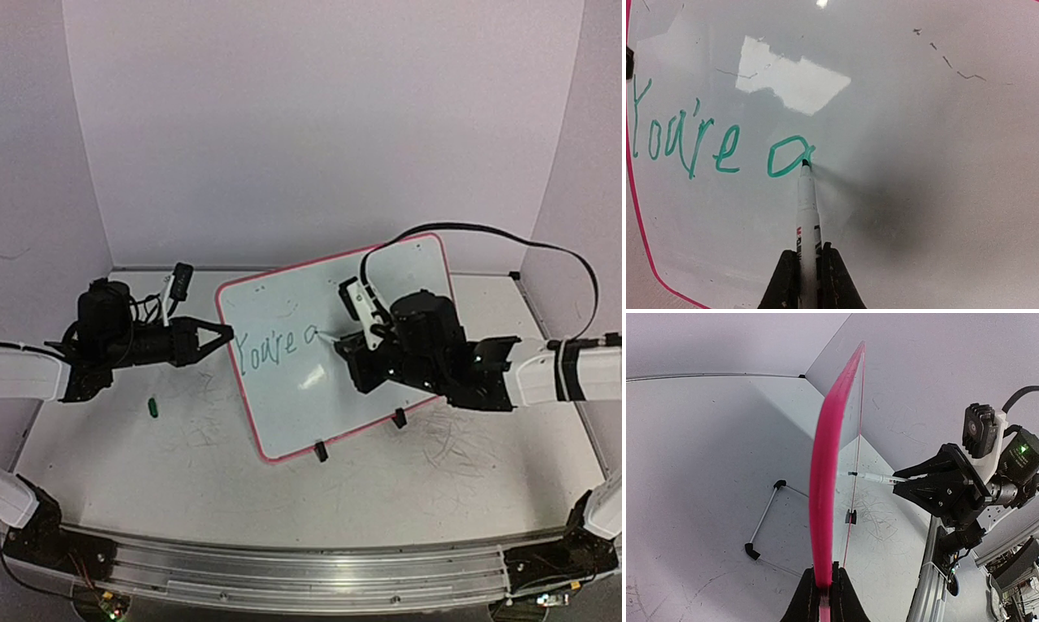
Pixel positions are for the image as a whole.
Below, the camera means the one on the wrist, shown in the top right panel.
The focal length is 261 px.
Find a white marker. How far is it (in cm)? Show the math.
Location: (808, 213)
Endpoints: (796, 235), (821, 235)
Span in pixels = 821 - 796 = 25 px
Actual span: about 1.0 cm
Depth = focal length * actual span / span in pixels = 261 * 1.0 / 25 = 10.4 cm
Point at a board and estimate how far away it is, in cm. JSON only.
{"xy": [927, 99], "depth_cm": 11.1}
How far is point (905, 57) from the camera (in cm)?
10.8
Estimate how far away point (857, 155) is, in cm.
12.6
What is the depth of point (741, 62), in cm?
12.8
